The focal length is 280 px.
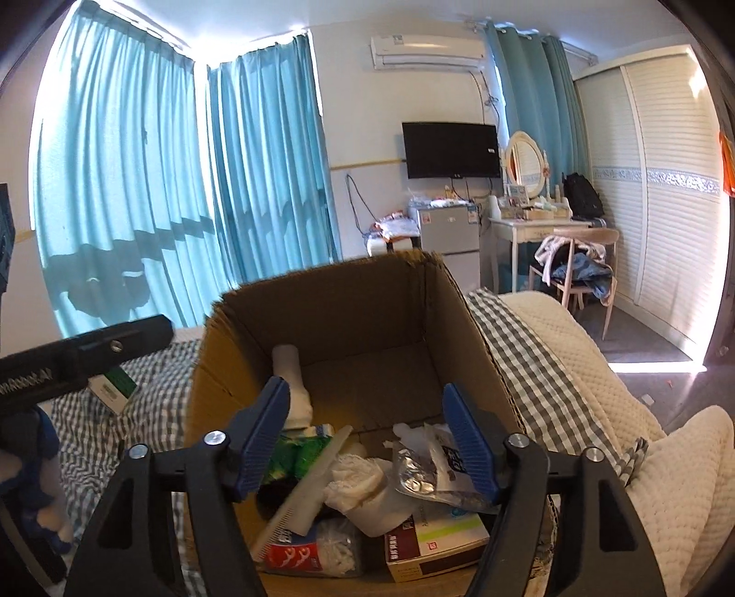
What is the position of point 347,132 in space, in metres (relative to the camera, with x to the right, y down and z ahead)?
(-0.132, -1.294, 1.794)

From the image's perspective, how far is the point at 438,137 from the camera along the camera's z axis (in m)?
1.729

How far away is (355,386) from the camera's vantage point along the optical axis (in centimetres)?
33.6

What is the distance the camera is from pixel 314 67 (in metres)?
1.574

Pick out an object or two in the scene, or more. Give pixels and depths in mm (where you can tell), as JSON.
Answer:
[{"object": "white bottle", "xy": [294, 385]}, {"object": "white quilted blanket", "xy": [643, 413]}, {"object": "red-and-white wrapper", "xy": [294, 557]}, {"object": "crumpled white cloth", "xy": [353, 478], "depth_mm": 197}, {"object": "silver foil pouch", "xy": [432, 473], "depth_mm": 190}, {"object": "green packet", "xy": [294, 454], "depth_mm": 245}]

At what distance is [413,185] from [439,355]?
188.5 cm

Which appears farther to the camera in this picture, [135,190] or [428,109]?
[428,109]

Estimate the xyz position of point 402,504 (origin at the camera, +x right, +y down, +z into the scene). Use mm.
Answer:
(28, 147, 176)

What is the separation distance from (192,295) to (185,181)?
807 millimetres

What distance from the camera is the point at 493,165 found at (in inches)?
71.30

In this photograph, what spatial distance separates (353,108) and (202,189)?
4.206ft

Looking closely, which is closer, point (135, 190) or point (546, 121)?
point (135, 190)

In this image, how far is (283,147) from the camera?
1867 mm

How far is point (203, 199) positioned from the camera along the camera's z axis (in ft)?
5.916

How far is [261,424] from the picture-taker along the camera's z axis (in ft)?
0.295

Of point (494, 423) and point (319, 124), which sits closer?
point (494, 423)

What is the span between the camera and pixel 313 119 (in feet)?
5.758

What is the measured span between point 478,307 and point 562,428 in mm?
263
